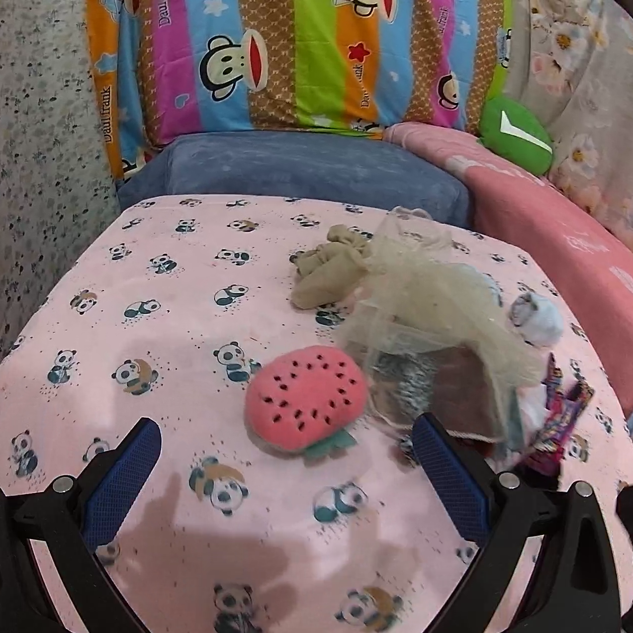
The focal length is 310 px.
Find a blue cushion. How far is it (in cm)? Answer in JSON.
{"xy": [294, 167], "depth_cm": 54.0}
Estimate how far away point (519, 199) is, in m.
0.508
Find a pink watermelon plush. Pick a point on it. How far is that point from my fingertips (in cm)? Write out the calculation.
Where the fingertips would meet: at (283, 407), depth ~ 13.1 cm
Pink watermelon plush: at (305, 396), depth ~ 16.6 cm
Forward = object depth - fingertip depth = 16.6 - 13.1 = 3.5 cm
Right of the fingertips ~ 1.2 cm
Down from the fingertips ~ 0.4 cm
Total distance = sqrt(forward**2 + right**2 + down**2) = sqrt(3.5**2 + 1.2**2 + 0.4**2) = 3.7 cm
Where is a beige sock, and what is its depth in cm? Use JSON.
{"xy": [328, 271], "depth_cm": 23.6}
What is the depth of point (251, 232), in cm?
35.3
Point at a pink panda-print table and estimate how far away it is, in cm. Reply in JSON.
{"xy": [182, 352], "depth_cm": 22.6}
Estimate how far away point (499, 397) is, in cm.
13.1
